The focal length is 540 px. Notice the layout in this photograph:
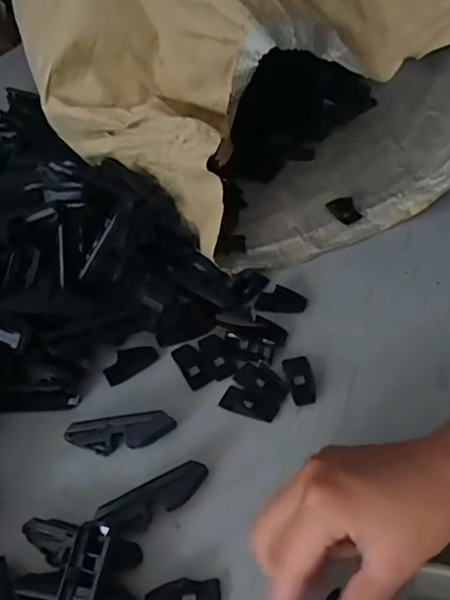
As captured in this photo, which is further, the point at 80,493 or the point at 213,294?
the point at 213,294

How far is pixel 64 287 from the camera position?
0.437 meters

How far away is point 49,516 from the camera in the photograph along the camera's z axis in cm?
34.6

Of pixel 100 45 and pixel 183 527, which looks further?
pixel 100 45

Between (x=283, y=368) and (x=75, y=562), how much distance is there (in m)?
0.182

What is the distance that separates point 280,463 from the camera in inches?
13.10

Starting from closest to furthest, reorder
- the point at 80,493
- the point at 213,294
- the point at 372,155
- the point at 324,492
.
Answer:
1. the point at 324,492
2. the point at 80,493
3. the point at 213,294
4. the point at 372,155

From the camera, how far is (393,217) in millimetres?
483

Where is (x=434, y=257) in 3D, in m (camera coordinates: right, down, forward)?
(0.178, -0.036, 0.444)

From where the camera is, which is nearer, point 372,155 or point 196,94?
point 196,94

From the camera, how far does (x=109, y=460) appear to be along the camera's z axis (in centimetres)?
36.4

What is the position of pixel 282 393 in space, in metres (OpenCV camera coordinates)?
(0.041, 0.066, 0.373)

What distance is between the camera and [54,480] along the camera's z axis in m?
0.364

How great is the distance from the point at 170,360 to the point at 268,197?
0.694 ft

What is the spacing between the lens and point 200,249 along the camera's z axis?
0.465 meters

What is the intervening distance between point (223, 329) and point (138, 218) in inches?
4.99

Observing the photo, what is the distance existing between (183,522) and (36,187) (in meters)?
0.308

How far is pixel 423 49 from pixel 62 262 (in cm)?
34.1

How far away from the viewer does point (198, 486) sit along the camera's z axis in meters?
0.338

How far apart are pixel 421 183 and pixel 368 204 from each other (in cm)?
5.3

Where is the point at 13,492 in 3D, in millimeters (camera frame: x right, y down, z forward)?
(-139, 128, 360)

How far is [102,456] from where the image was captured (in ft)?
1.200

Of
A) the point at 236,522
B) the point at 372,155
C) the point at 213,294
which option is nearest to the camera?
the point at 236,522
